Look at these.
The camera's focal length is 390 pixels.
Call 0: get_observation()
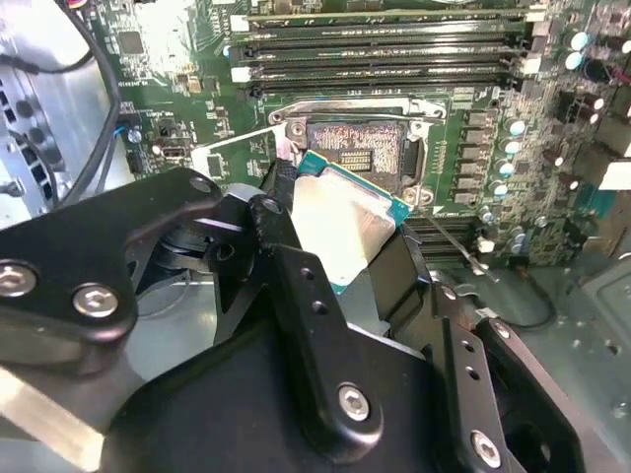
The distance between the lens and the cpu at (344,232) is 15 cm.
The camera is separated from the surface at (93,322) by 6 cm.
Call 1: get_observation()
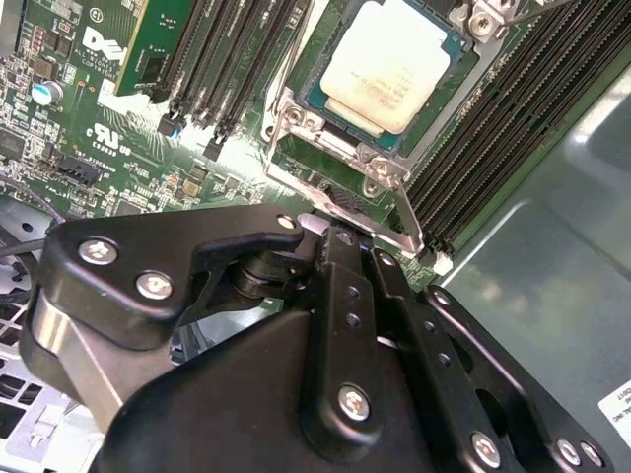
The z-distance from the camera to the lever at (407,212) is 19 cm.
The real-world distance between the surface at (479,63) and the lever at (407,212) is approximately 7 cm.
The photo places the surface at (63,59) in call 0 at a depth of 22 cm.
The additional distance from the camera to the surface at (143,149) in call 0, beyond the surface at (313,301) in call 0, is 16 cm.
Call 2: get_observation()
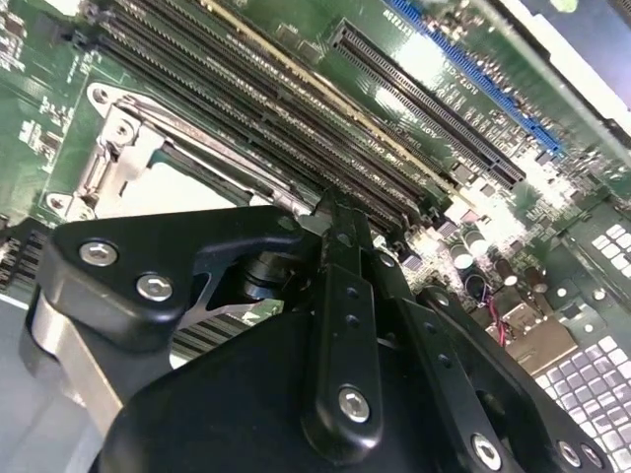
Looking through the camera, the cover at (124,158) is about 15 cm away.
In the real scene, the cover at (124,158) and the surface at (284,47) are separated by 7 cm, point to point.
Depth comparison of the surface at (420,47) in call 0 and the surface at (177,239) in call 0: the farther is the surface at (420,47) in call 0.
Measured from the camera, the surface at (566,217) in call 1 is 16 cm away.
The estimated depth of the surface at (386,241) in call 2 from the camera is 17 cm.
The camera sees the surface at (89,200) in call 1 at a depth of 19 cm.
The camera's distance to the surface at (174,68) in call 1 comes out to 16 cm.
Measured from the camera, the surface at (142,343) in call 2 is 7 cm away.
